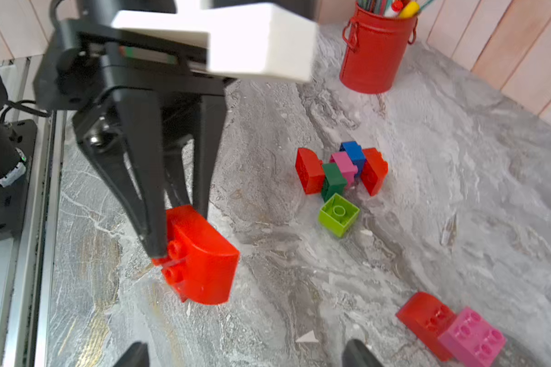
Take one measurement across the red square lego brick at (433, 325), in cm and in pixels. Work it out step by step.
Real span ~ 3.6 cm
Endpoints: (420, 339), (450, 309)
Apparent span = sqrt((450 - 420)**2 + (339 - 309)**2) = 42 px
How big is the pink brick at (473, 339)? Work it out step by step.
Real span ~ 3.6 cm
Endpoints: (457, 359), (488, 323)
Apparent span = sqrt((488 - 457)**2 + (359 - 323)**2) = 48 px
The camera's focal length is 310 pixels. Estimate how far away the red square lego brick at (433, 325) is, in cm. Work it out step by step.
Distance = focal length * real span / apparent span = 310 * 3.6 / 42 = 26.6 cm
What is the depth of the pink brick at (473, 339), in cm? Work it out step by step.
Distance = focal length * real span / apparent span = 310 * 3.6 / 48 = 23.2 cm
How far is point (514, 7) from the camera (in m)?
0.495
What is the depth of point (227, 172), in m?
0.406
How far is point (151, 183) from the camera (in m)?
0.157
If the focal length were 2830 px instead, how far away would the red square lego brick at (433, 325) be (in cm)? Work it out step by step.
Distance = focal length * real span / apparent span = 2830 * 3.6 / 42 = 242.6 cm
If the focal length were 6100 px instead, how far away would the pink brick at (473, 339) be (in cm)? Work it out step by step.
Distance = focal length * real span / apparent span = 6100 * 3.6 / 48 = 457.5 cm
